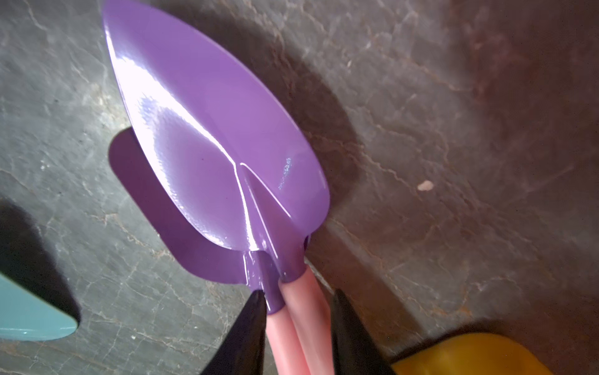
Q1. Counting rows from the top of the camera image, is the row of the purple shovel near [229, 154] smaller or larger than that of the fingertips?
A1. Smaller

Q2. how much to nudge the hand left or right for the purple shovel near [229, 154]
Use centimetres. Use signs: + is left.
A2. 2.9

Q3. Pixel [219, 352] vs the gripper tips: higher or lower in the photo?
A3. Lower

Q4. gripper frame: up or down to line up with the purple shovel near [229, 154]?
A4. up

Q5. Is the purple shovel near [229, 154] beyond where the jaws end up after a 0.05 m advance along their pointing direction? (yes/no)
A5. No

